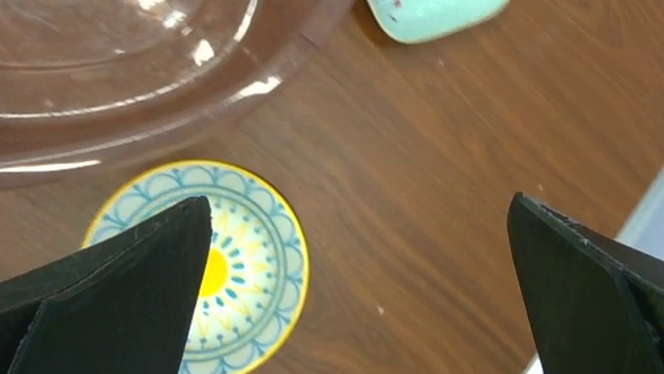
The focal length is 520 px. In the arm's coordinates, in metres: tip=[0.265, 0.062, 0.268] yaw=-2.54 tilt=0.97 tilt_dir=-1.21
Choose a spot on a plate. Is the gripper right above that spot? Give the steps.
Plate: pixel (251, 300)
Where the gripper would land: (266, 185)
Gap right in the image: about -0.004 m
Gap up in the image: about -0.073 m
Image right, in the arm's axes = (cos(yaw), sin(yaw)) = (cos(-2.54), sin(-2.54)) = (-0.824, -0.566)
Image up, in the arm's axes = (-sin(yaw), cos(yaw)) = (0.566, -0.824)
Move = gap right * image right + gap up * image up = -0.004 * (-0.824, -0.566) + (-0.073) * (0.566, -0.824) = (-0.038, 0.062) m
New position = tip + move = (0.265, 0.062) + (-0.038, 0.062) = (0.227, 0.124) m
Distance to move = sqrt((-0.038)^2 + 0.062^2) = 0.073 m
Lined up (within 0.02 m)? 0.073 >= 0.02, so no
